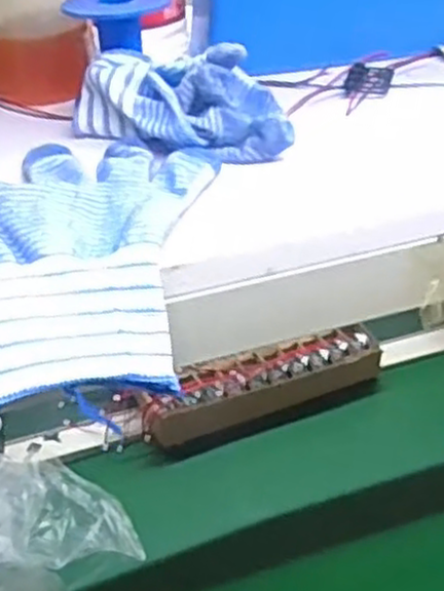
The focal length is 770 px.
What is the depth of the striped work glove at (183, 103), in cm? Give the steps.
Endpoints: (80, 93), (294, 132)
Real size ≈ 11.6 cm
Size in pixels = √((294 − 80)² + (132 − 93)²) = 218 px
Depth = focal length × real size ÷ size in pixels = 770 × 11.6 ÷ 218 = 41.0 cm
